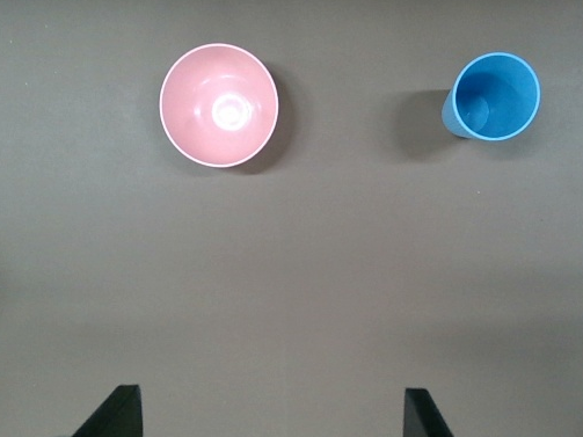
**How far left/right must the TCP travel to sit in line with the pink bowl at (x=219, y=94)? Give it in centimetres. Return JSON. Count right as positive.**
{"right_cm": -9.0}

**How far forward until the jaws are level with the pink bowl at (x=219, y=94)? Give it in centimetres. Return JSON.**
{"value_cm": 39.8}

